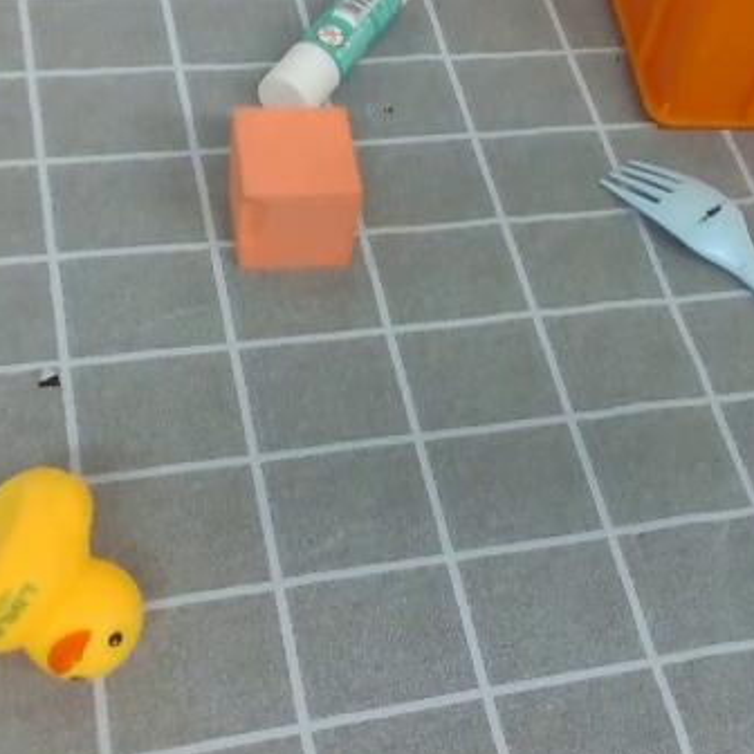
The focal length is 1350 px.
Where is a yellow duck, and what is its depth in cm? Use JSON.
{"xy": [23, 582], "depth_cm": 32.0}
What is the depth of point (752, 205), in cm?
49.2
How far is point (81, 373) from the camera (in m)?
0.402
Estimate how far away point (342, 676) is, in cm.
36.1
